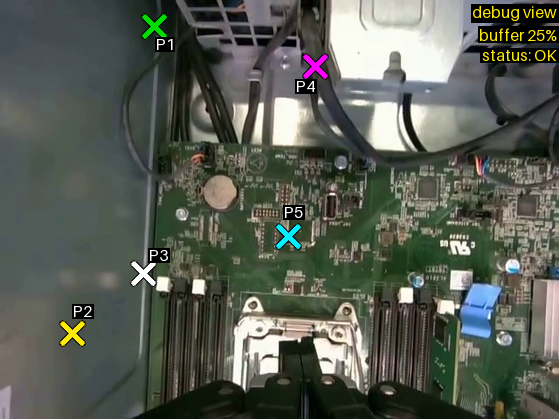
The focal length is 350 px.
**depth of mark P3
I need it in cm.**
20.4 centimeters.

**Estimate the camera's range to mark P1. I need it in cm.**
20.0 centimeters.

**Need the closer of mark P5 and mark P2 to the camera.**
Mark P2.

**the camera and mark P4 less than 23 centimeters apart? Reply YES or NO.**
YES.

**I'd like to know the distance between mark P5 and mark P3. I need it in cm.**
8.8 centimeters.

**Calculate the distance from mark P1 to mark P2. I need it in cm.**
16.9 centimeters.

